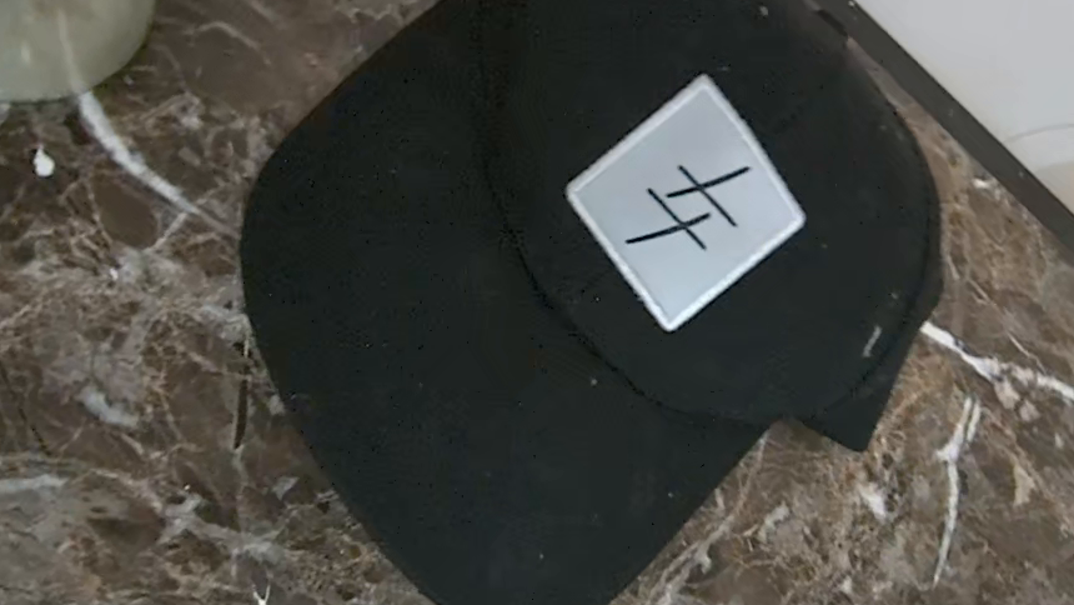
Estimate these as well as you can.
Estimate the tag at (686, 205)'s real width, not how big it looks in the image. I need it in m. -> 0.049 metres
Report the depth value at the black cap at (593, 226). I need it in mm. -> 229 millimetres
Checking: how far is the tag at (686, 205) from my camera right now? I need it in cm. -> 22.7 centimetres
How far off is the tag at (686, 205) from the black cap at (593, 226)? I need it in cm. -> 2.6 centimetres
